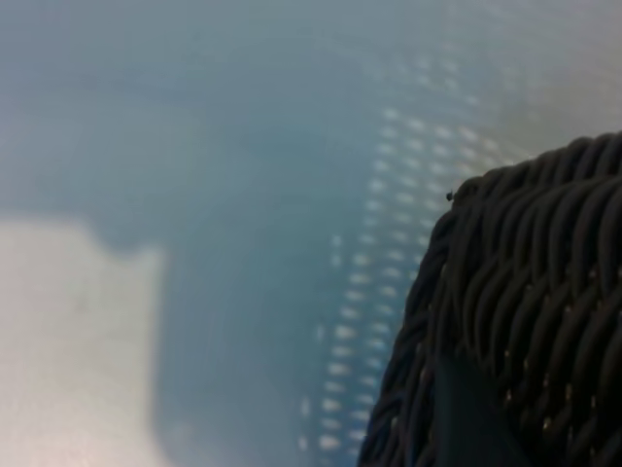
[request] Along the viewing direction, how far away is pixel (x=427, y=128)? I need it in m.
[reply] 0.193 m
[request] I want to know how far pixel (x=95, y=19) is from the camera. I need it in m.
[reply] 0.149 m
[request] I'd like to know the distance between pixel (x=106, y=17) and pixel (x=95, y=19). I need it in m.
[reply] 0.003 m
[request] Roughly how far is pixel (x=9, y=250) from pixel (x=427, y=128) in the actual scene? I need it in m.
[reply] 0.147 m
